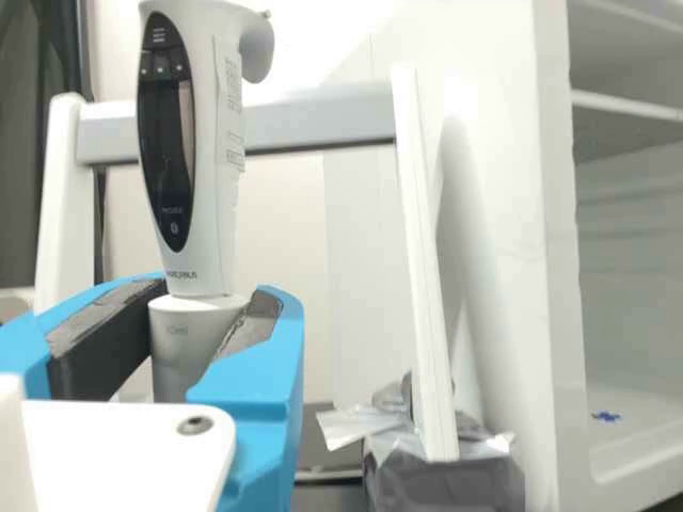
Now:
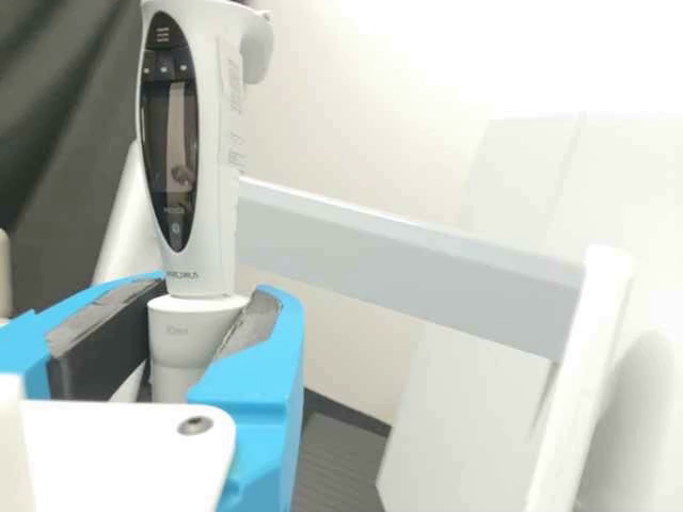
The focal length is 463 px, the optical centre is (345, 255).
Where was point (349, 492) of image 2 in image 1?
[313, 436]
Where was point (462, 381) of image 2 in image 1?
[364, 259]
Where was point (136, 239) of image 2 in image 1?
[65, 162]
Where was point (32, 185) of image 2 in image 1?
out of view
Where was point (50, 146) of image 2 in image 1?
out of view
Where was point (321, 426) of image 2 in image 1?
hidden
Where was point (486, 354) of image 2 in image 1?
[371, 224]
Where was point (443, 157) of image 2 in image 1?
[307, 173]
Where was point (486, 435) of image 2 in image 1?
[389, 273]
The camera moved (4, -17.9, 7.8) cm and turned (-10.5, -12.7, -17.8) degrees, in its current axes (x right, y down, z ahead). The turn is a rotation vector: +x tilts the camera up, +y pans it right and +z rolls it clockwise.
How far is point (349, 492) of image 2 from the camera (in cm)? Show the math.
Same point in image 1: (313, 436)
Lens distortion: small
Corrected for the turn = (313, 436) rotated by (10.5, 12.7, 17.8) degrees = (375, 343)
Shift in y = 343 - 492 = -149 px
Pixels from centre = 343 - 255 = 88 px
Depth = (focal length * move down - pixels from centre * move ahead) / shift = (463 * (-17.9) - 88 * 7.8) / (-149) = (-8287.7 - 686.4) / (-149) = -8974.1 / (-149) = 60.2 cm
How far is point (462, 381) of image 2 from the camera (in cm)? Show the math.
Same point in image 1: (364, 259)
Lens distortion: small
Corrected for the turn = (364, 259) rotated by (10.5, 12.7, 17.8) degrees = (480, 195)
Shift in y = 195 - 381 = -186 px
Pixels from centre = 195 - 255 = -60 px
Depth = (focal length * move down - pixels from centre * move ahead) / shift = (463 * (-17.9) - (-60) * 7.8) / (-186) = (-8287.7 - (-468)) / (-186) = -7819.7 / (-186) = 42.0 cm
